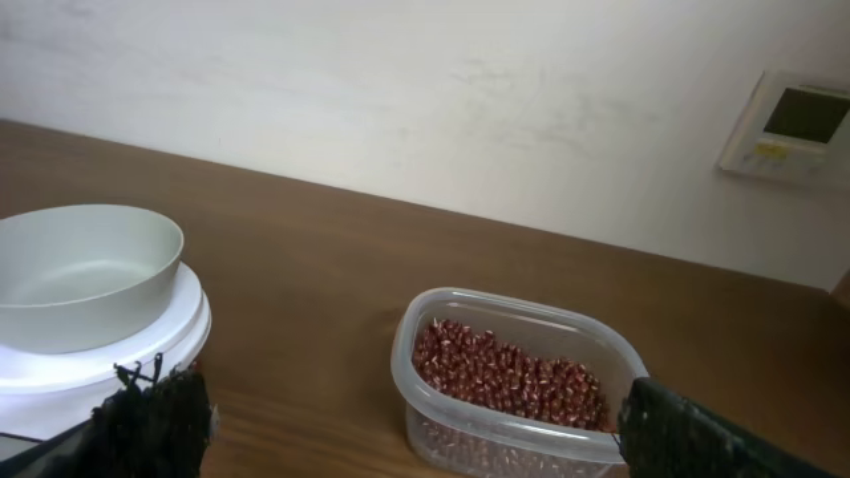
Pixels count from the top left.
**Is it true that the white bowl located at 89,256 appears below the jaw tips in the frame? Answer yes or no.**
No

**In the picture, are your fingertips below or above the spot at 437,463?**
Above

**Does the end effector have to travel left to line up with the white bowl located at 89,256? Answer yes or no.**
Yes

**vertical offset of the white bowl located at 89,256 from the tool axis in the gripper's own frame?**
Down 7.3cm

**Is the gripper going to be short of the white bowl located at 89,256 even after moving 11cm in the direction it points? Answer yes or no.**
Yes

